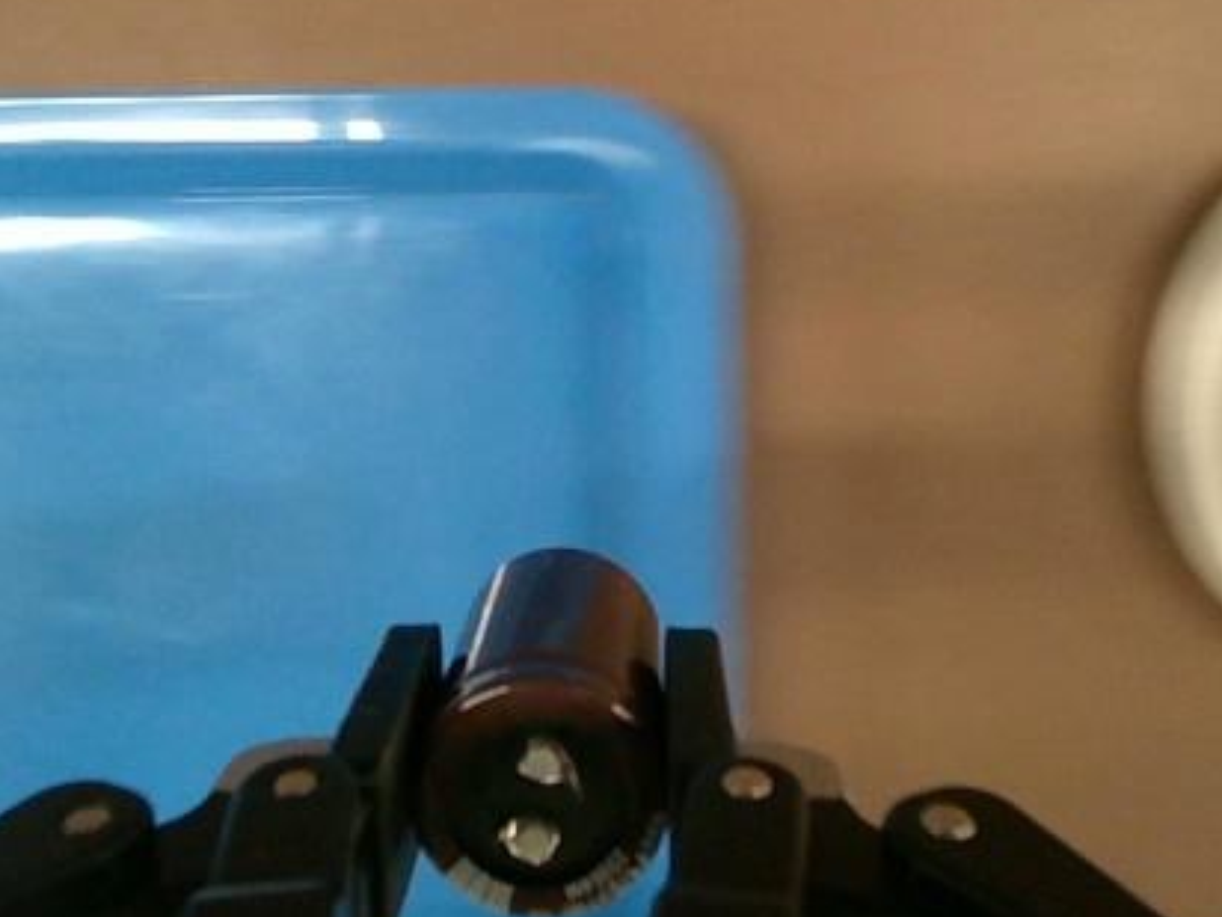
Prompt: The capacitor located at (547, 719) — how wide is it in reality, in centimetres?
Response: My estimate is 2.7 cm.

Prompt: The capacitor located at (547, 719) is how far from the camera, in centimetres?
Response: It's roughly 12.5 cm from the lens.

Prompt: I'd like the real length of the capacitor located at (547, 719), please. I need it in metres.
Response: Best guess, 0.049 m.

